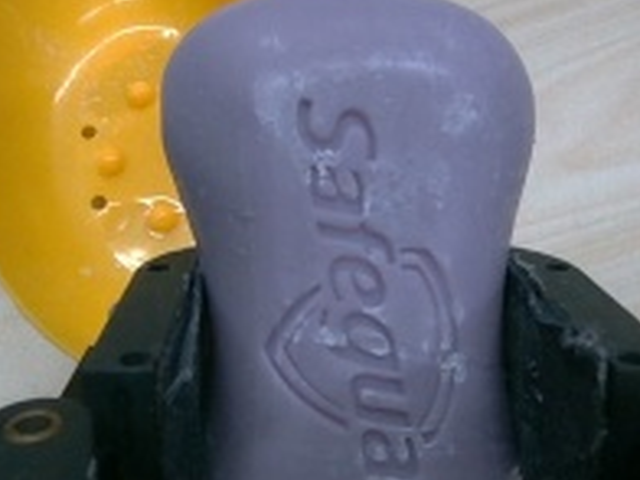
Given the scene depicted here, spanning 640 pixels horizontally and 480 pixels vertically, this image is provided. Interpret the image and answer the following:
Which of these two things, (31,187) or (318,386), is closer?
(318,386)

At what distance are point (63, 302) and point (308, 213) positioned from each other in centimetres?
9.6

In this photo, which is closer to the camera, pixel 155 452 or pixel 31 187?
pixel 155 452

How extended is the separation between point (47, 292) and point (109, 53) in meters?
0.07

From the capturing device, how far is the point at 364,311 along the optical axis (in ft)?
0.26

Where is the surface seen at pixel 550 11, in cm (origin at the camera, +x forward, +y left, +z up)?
(23.6, -7.5, 7.5)

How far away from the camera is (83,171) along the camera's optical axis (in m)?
0.18

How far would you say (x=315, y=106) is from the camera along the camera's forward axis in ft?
0.26

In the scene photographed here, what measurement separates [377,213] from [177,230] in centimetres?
11.1

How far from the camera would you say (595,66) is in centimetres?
23.0

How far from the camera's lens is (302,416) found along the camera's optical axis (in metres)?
0.08

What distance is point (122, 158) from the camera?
0.19 m

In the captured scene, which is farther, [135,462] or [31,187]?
[31,187]

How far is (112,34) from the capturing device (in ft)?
0.63

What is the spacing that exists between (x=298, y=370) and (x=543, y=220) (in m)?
0.15

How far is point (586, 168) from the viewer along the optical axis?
219 millimetres

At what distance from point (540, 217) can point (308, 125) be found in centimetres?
15.0

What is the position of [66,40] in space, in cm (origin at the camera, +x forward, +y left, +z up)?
(18.6, 6.7, 5.3)

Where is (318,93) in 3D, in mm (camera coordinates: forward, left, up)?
(79, 0, 16)

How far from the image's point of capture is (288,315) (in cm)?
8.1

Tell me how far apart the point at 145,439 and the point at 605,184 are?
0.18 metres
